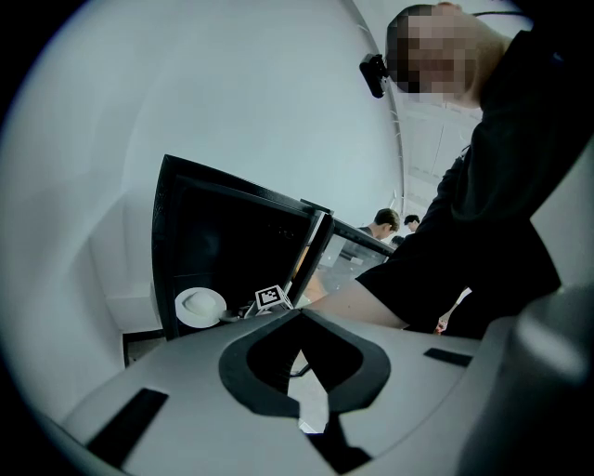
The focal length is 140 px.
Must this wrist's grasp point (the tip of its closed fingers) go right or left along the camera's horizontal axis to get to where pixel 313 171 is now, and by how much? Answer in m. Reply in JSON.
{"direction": "right", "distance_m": 0.112}

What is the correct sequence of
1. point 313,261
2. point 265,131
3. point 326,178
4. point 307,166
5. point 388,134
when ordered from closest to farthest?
point 313,261 < point 265,131 < point 307,166 < point 326,178 < point 388,134

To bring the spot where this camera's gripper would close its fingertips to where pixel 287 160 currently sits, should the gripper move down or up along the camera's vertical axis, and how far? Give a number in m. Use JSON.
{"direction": "up", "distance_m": 0.585}

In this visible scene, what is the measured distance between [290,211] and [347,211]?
161.1cm

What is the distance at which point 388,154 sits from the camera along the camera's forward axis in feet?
6.153

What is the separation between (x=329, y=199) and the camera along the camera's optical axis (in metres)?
1.394

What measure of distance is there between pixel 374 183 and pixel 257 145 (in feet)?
6.347

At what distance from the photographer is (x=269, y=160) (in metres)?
0.804

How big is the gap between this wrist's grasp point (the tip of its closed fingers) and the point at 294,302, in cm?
37.4

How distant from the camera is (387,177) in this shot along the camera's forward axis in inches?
87.85

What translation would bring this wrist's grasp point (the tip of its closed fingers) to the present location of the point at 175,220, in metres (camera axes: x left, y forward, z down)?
(0.194, 0.061, -0.079)

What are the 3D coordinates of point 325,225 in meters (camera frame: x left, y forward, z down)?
(-0.077, 0.400, -0.036)

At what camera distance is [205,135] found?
50.4 cm

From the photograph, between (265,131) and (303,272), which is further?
(265,131)

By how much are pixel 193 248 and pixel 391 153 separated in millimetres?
2888

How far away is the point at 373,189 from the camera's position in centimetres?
204.3

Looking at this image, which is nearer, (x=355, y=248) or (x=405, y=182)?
(x=355, y=248)

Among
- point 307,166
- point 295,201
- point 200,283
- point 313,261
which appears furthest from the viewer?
point 307,166

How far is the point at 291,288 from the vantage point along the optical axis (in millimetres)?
439

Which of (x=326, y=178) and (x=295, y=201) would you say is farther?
(x=326, y=178)

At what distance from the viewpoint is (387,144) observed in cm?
171.2

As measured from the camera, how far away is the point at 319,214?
41.6 centimetres

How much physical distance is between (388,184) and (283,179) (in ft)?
8.231

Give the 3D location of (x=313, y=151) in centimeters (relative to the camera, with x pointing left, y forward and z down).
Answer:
(-11.3, 98.3, -67.4)

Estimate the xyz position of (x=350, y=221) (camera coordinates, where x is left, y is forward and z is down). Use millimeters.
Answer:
(-765, 1993, -239)

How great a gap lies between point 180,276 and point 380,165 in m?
2.588

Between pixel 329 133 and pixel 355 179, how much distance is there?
72.6 centimetres
